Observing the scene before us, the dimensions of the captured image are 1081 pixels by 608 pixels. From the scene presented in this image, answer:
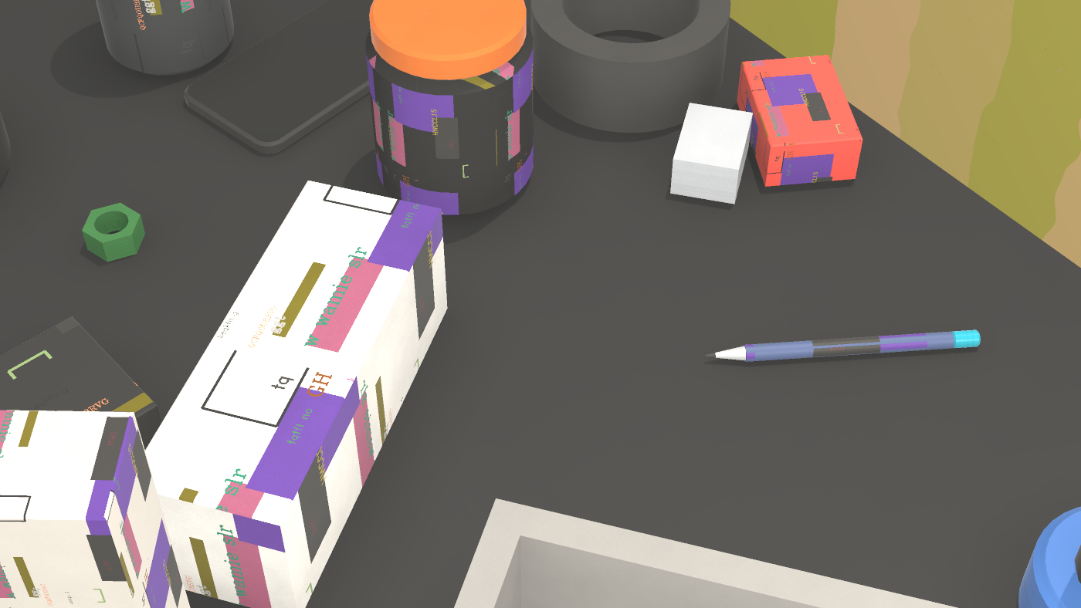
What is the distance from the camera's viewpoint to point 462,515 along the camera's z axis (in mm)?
694

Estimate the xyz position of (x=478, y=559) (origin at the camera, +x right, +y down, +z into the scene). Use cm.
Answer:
(-2.3, 9.4, 58.9)

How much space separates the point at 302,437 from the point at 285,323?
2.50 inches

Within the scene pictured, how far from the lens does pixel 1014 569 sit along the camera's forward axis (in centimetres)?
67.5

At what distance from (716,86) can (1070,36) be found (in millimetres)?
267

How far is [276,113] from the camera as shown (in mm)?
869

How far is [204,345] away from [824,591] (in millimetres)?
332

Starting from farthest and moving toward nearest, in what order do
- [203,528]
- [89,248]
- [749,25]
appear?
[749,25] > [89,248] > [203,528]

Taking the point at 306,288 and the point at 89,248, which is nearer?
the point at 306,288

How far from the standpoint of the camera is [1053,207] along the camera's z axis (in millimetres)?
1082

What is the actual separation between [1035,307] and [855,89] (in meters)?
0.445

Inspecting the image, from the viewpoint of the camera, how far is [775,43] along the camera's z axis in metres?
1.249

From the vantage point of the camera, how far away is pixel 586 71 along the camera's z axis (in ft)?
2.779

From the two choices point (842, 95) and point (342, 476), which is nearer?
point (342, 476)

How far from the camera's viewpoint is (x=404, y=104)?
770mm

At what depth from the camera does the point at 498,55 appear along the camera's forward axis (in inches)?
29.85

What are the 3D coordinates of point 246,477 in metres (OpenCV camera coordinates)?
(-0.115, 0.068, 0.623)

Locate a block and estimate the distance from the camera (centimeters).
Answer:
[711,153], 82.2 centimeters
